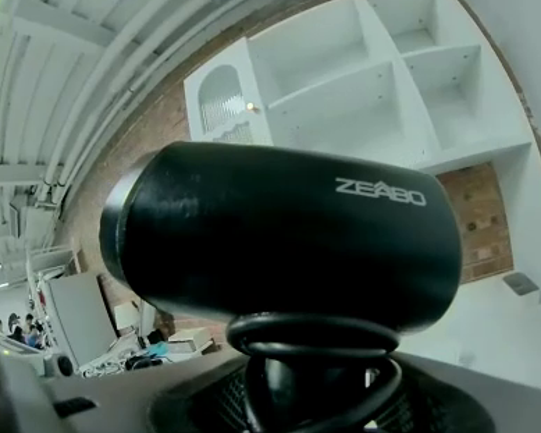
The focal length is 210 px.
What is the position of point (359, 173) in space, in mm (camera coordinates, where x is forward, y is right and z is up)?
(72, 32, 17)

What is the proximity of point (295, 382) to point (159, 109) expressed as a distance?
1765 mm

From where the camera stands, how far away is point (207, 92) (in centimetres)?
74.8

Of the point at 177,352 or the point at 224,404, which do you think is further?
the point at 177,352

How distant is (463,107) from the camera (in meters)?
0.530

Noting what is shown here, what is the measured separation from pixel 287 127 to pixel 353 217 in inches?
29.48

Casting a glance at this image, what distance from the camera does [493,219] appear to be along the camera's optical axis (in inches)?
20.82

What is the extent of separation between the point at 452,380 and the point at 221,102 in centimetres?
84.3

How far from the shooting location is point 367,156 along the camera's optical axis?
70.9 cm

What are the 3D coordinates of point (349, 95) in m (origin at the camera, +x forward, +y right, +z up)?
(0.621, 0.241, 0.407)

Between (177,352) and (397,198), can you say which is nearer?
(397,198)

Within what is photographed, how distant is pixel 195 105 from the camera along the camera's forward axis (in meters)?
0.766

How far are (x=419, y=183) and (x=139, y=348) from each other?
1578 mm

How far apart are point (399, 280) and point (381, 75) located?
71.0 centimetres

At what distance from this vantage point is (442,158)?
407 mm

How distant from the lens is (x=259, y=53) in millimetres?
717

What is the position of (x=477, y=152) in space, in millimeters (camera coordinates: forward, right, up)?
(360, 497, 183)

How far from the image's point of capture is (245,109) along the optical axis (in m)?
0.651

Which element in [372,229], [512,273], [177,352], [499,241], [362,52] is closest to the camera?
[372,229]

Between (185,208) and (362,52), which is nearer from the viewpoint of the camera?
(185,208)

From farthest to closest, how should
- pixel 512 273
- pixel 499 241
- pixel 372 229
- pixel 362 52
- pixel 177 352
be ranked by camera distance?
pixel 177 352
pixel 362 52
pixel 499 241
pixel 512 273
pixel 372 229

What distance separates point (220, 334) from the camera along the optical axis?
3.836ft

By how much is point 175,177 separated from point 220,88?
2.603 ft
